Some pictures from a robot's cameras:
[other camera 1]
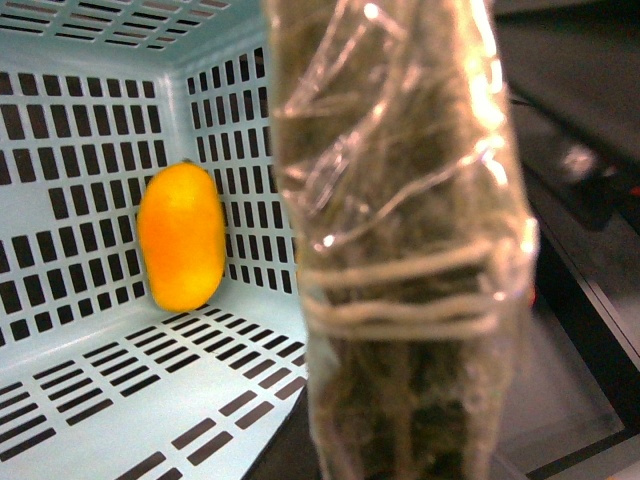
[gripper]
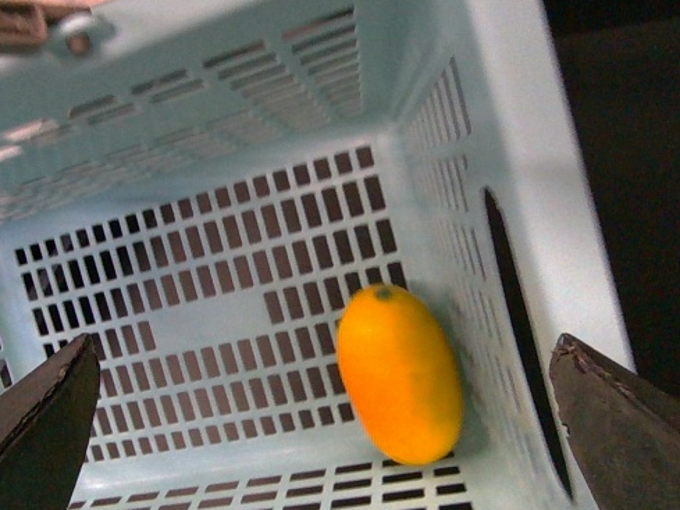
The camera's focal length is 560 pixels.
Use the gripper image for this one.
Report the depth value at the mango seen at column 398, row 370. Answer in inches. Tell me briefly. 11.9in, roughly.
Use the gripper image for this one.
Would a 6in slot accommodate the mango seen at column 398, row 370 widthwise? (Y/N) Y
